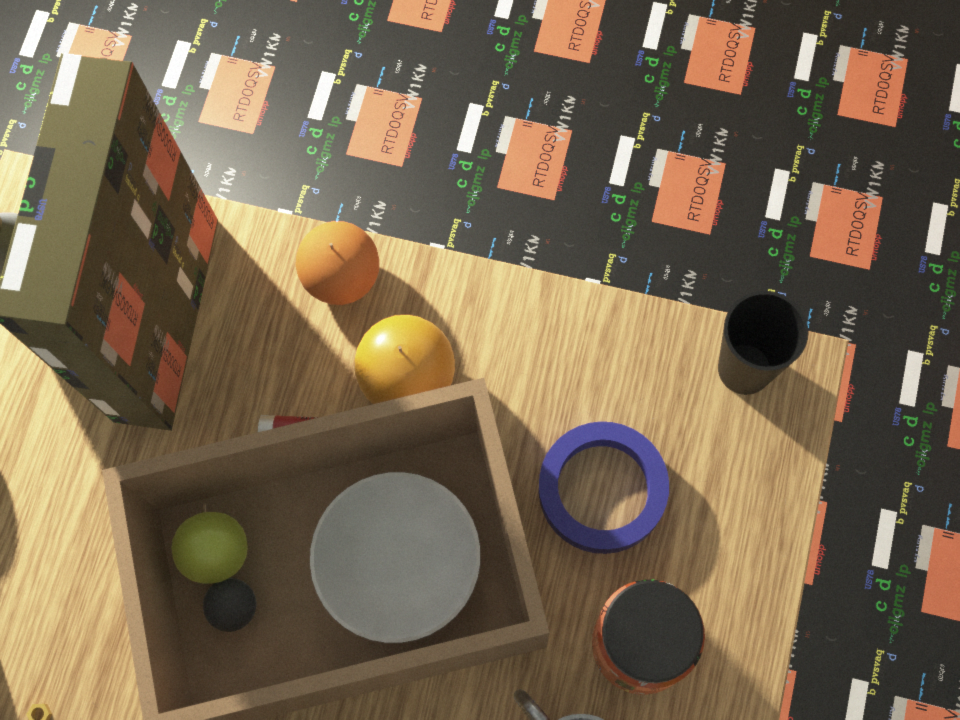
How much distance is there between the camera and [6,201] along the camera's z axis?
1235mm

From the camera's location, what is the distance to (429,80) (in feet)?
6.603

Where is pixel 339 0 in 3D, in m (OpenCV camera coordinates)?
(-0.213, -0.544, 2.057)

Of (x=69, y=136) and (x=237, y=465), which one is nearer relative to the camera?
(x=69, y=136)

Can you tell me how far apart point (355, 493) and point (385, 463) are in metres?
0.053

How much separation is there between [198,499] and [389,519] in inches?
6.41

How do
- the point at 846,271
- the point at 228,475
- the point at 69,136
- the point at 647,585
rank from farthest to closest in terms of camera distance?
the point at 846,271 → the point at 228,475 → the point at 647,585 → the point at 69,136

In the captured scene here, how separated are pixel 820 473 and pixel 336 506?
1.327 ft

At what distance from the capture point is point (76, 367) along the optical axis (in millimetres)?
1001

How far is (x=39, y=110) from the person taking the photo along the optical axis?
2017mm

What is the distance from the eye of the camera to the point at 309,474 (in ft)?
3.771

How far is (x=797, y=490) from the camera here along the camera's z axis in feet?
3.728

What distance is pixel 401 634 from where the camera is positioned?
3.537 feet

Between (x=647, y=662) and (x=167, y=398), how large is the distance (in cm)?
45.4

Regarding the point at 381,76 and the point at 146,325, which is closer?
the point at 146,325

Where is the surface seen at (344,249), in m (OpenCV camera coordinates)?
(-0.114, -0.093, 1.141)

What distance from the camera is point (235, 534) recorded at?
1076 millimetres
